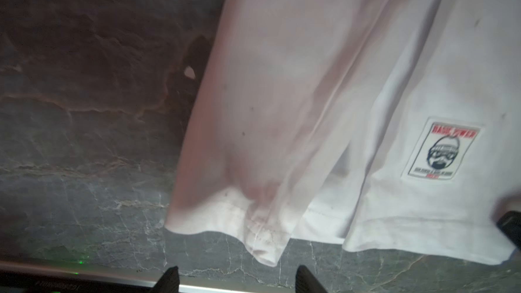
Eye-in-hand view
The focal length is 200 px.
Query: how much distance between gripper fingers and the small sewn label
Use inches. Round it. Leave out the unit.
Result: 7
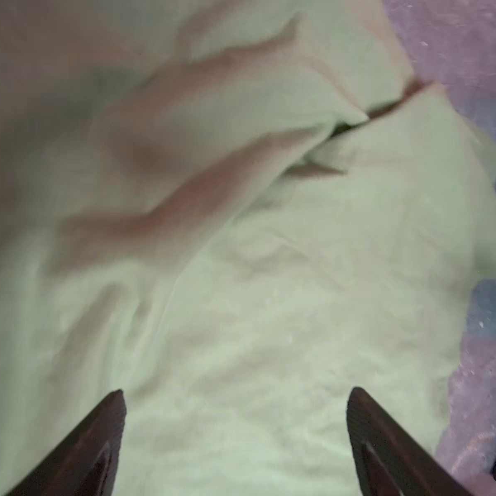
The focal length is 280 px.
Query: how much distance between gripper fingers and the cloth at x=196, y=253
Use inches. Round it. Leave out the unit.
Result: 4
